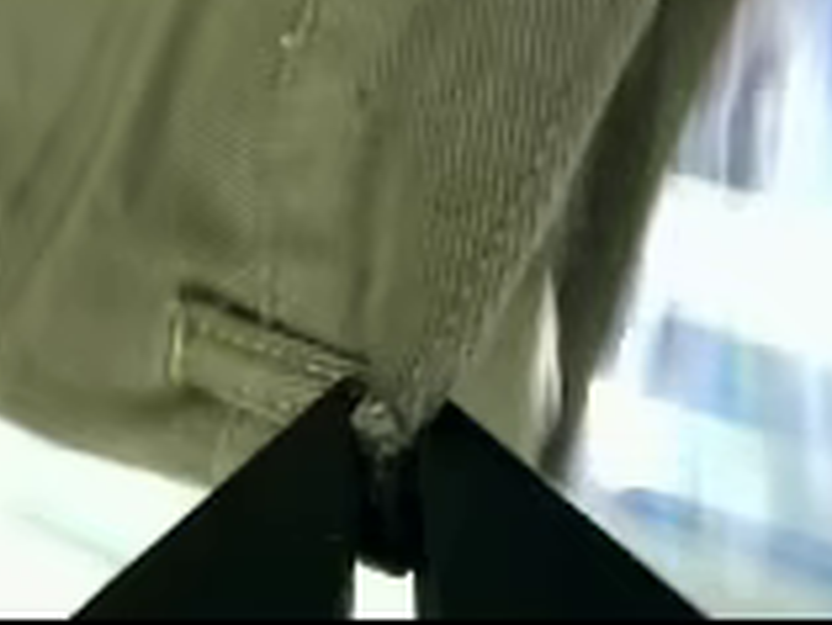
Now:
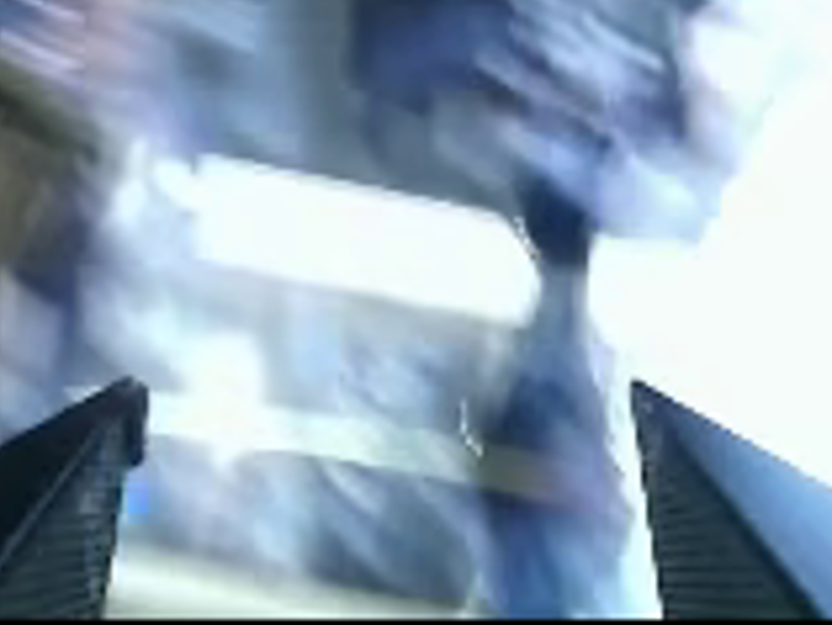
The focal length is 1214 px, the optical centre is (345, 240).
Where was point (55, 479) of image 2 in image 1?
on the gripper
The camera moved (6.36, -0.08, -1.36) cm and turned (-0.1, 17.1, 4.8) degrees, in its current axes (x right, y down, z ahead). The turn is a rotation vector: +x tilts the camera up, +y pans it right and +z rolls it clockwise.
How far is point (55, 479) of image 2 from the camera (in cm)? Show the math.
Match in image 1: it moves with the camera, so can't triangulate
Estimated depth: about 14.7 cm
